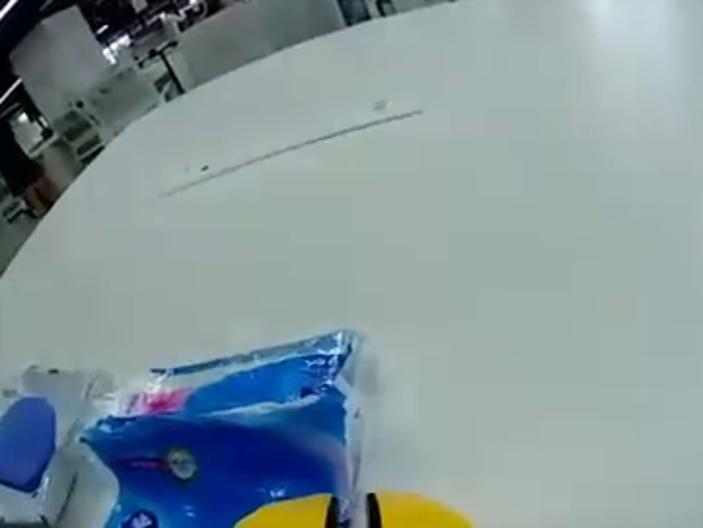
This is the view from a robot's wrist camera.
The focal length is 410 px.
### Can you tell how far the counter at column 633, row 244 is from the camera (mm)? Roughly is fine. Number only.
202

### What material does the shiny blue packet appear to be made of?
Plastic film

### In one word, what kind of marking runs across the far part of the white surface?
Line

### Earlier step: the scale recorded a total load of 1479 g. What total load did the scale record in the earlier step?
The scale recorded a total load of 1479 g.

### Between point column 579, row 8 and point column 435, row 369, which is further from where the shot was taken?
point column 579, row 8

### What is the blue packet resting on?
The white table

